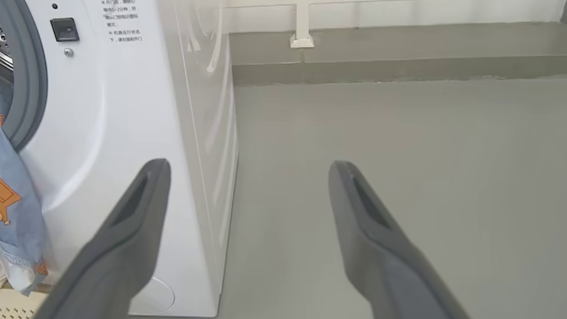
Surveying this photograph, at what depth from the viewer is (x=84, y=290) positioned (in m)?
0.066

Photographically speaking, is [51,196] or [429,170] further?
[429,170]

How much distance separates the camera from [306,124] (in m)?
1.054

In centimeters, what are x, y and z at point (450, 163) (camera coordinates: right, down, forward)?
(35.8, 0.8, 92.1)

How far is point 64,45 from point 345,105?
0.859 metres

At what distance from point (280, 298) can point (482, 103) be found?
0.793 m

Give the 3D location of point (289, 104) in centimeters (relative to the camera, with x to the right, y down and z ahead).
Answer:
(1.1, -15.4, 113.3)

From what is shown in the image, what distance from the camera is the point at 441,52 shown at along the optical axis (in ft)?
3.993

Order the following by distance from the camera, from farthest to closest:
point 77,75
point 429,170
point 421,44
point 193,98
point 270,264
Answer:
point 421,44
point 429,170
point 270,264
point 193,98
point 77,75

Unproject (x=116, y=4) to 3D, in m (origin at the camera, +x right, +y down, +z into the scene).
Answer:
(-0.139, -0.129, 0.314)

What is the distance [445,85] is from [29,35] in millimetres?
1109

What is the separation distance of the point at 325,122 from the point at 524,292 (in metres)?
0.561

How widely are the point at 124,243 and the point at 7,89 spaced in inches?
19.72

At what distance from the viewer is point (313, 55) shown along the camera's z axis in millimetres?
1228

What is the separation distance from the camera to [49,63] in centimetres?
36.4

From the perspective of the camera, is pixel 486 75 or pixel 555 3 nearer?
pixel 486 75

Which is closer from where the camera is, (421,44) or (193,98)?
(193,98)

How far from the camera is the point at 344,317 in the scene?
62.6cm

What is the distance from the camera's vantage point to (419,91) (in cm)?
117.4

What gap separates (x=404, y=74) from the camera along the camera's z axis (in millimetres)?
1218

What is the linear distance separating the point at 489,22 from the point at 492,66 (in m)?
0.270

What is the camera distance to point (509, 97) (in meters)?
1.132

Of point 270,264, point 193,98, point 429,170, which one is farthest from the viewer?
point 429,170
